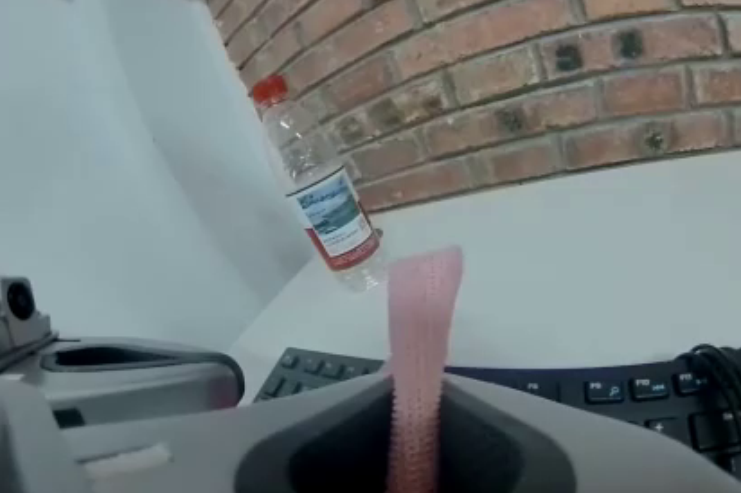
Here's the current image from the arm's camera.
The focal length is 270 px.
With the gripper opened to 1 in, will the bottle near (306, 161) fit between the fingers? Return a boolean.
false
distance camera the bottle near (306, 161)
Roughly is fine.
about 23 cm
